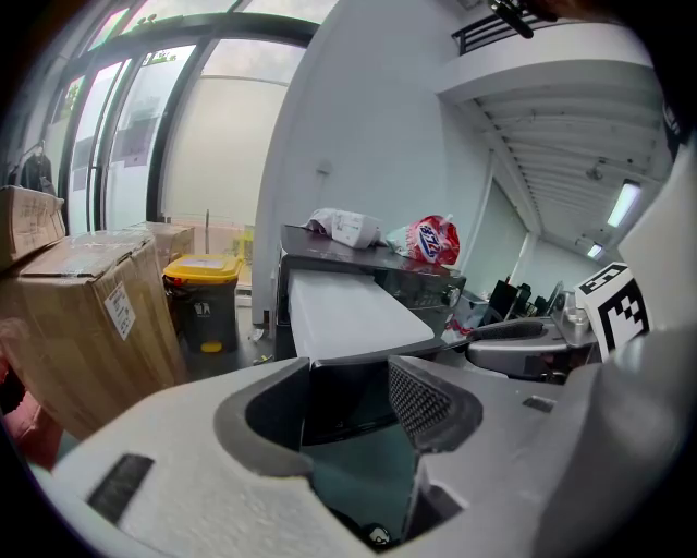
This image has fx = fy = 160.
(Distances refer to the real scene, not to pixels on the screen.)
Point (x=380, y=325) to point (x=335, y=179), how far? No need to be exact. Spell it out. one hundred eleven centimetres
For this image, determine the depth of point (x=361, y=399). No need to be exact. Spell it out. ten centimetres
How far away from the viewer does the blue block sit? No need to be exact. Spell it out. not found
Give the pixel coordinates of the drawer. (x=349, y=311)
